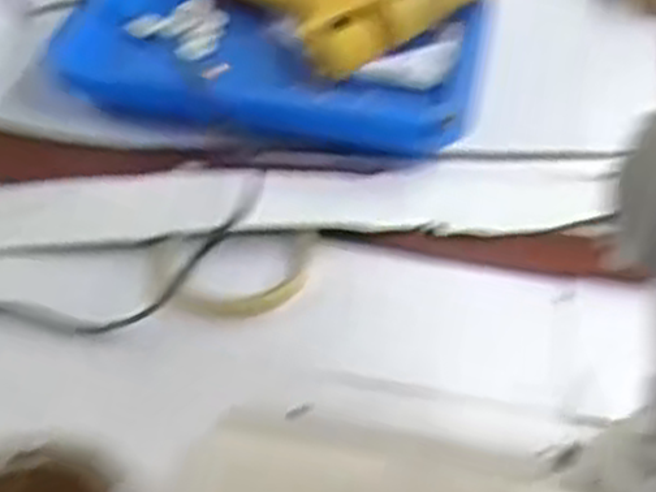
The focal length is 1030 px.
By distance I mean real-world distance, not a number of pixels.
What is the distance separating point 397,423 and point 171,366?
0.411ft

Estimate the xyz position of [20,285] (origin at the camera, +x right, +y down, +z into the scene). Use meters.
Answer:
(-0.170, 0.022, 0.594)

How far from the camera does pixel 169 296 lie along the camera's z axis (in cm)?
57.6

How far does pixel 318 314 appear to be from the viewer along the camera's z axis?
0.601m

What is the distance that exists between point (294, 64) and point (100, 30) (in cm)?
13.5

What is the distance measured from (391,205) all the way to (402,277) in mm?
48

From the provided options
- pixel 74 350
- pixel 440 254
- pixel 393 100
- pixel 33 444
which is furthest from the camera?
pixel 393 100

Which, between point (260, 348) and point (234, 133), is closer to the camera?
point (260, 348)

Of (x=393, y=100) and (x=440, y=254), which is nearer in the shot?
(x=440, y=254)

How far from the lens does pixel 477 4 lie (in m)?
0.736

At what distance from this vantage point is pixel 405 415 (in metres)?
0.553

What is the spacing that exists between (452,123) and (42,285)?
0.894 ft

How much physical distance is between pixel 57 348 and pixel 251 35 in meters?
0.288

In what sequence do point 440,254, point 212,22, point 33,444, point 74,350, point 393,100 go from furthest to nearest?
1. point 212,22
2. point 393,100
3. point 440,254
4. point 74,350
5. point 33,444

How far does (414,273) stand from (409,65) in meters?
0.164

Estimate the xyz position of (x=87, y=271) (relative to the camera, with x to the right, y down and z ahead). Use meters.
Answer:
(-0.135, 0.014, 0.600)

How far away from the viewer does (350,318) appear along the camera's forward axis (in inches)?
23.73

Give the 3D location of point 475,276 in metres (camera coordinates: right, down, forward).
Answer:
(0.089, 0.018, 0.615)

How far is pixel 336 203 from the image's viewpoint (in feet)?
2.019

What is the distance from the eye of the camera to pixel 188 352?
1.870 feet

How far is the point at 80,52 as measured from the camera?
716 millimetres

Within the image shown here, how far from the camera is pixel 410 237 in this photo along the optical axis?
622mm
